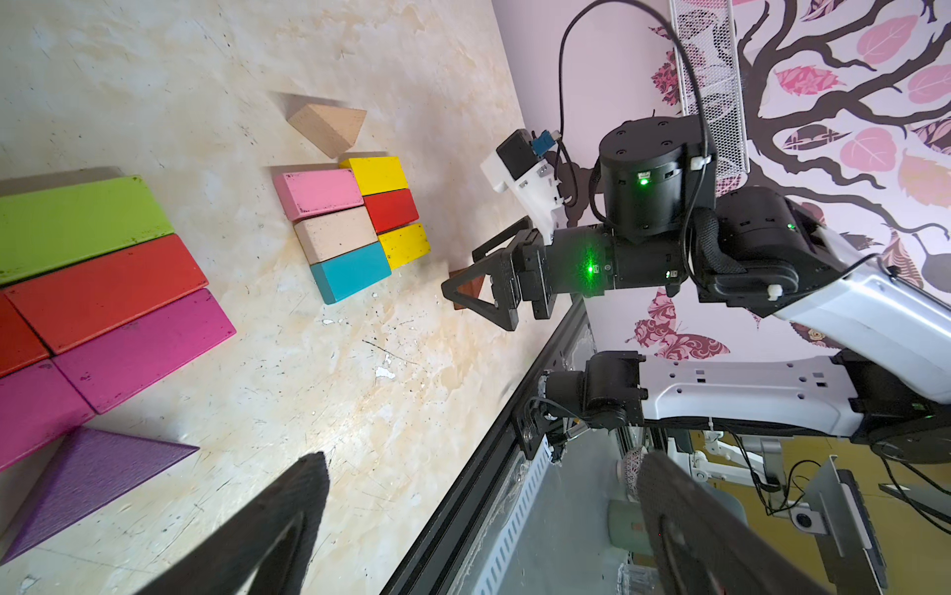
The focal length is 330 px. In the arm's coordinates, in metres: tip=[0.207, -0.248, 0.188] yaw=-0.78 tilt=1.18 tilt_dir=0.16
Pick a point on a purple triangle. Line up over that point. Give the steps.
Purple triangle: at (100, 463)
Going straight down, the gripper lands at: (227, 449)
Error right in the image ≈ -0.055 m
Error up in the image ≈ -0.001 m
Image right, in the arm's axes = (cos(yaw), sin(yaw)) = (cos(-0.78), sin(-0.78)) = (0.711, -0.703)
Image up, in the arm's axes = (-sin(yaw), cos(yaw)) = (0.703, 0.711)
Move = error right × image right + error up × image up = -0.055 × (0.711, -0.703) + (-0.001) × (0.703, 0.711) = (-0.040, 0.038) m
Target = tip + move = (0.207, -0.248) + (-0.040, 0.038) = (0.167, -0.210) m
Length of the move = √((-0.040)² + 0.038²) = 0.055 m
Already lined up (within 0.02 m)? 0.055 ≥ 0.02, so no
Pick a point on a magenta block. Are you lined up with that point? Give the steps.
Magenta block: at (117, 364)
Going straight down, the gripper lands at: (227, 449)
Error right in the image ≈ -0.058 m
Error up in the image ≈ 0.036 m
Image right, in the arm's axes = (cos(yaw), sin(yaw)) = (cos(-0.78), sin(-0.78)) = (0.711, -0.703)
Image up, in the arm's axes = (-sin(yaw), cos(yaw)) = (0.703, 0.711)
Move = error right × image right + error up × image up = -0.058 × (0.711, -0.703) + 0.036 × (0.703, 0.711) = (-0.016, 0.066) m
Target = tip + move = (0.207, -0.248) + (-0.016, 0.066) = (0.191, -0.182) m
Length of the move = √((-0.016)² + 0.066²) = 0.068 m
Lined up (within 0.02 m)? 0.068 ≥ 0.02, so no
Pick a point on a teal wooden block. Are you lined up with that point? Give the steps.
Teal wooden block: at (348, 273)
Going straight down, the gripper lands at: (227, 449)
Error right in the image ≈ 0.047 m
Error up in the image ≈ 0.114 m
Image right, in the arm's axes = (cos(yaw), sin(yaw)) = (cos(-0.78), sin(-0.78)) = (0.711, -0.703)
Image up, in the arm's axes = (-sin(yaw), cos(yaw)) = (0.703, 0.711)
Move = error right × image right + error up × image up = 0.047 × (0.711, -0.703) + 0.114 × (0.703, 0.711) = (0.114, 0.048) m
Target = tip + move = (0.207, -0.248) + (0.114, 0.048) = (0.321, -0.200) m
Length of the move = √(0.114² + 0.048²) = 0.124 m
Lined up (within 0.02 m)? 0.124 ≥ 0.02, so no
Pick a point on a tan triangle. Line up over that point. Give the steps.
Tan triangle: at (328, 125)
Going straight down, the gripper lands at: (227, 449)
Error right in the image ≈ 0.004 m
Error up in the image ≈ 0.208 m
Image right, in the arm's axes = (cos(yaw), sin(yaw)) = (cos(-0.78), sin(-0.78)) = (0.711, -0.703)
Image up, in the arm's axes = (-sin(yaw), cos(yaw)) = (0.703, 0.711)
Move = error right × image right + error up × image up = 0.004 × (0.711, -0.703) + 0.208 × (0.703, 0.711) = (0.149, 0.145) m
Target = tip + move = (0.207, -0.248) + (0.149, 0.145) = (0.356, -0.103) m
Length of the move = √(0.149² + 0.145²) = 0.208 m
Already lined up (within 0.02 m)? 0.208 ≥ 0.02, so no
